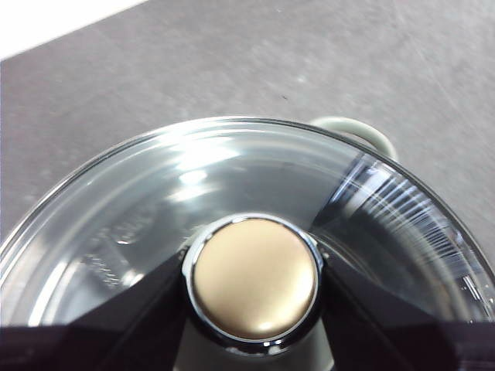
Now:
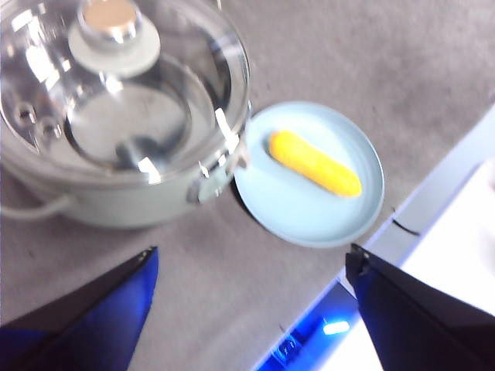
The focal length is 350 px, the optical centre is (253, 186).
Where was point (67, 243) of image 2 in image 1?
out of view
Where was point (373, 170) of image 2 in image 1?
out of view
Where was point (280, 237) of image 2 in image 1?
out of view
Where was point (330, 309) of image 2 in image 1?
on the gripper
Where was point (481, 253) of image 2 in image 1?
out of view
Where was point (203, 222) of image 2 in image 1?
out of view
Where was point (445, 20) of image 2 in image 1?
out of view
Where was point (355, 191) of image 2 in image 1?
out of view
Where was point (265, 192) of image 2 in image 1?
out of view
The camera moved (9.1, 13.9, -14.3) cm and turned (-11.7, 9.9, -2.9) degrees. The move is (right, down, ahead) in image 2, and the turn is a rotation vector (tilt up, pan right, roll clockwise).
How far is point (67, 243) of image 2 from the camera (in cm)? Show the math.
In image 1: out of view, so can't triangulate
Depth ≈ 38.0 cm
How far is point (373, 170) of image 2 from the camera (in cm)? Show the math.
In image 1: out of view, so can't triangulate
Depth ≈ 45.9 cm
